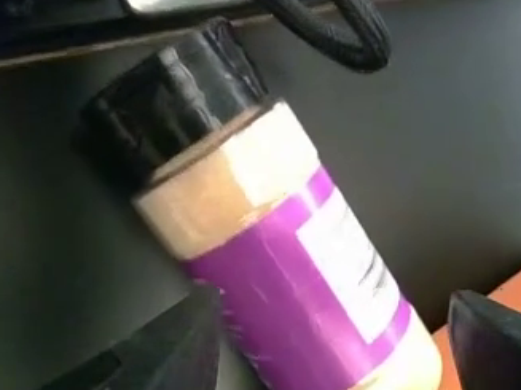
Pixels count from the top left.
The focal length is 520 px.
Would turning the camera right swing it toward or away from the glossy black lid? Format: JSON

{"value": "away from"}

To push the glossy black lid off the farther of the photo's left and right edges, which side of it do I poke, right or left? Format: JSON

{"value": "left"}

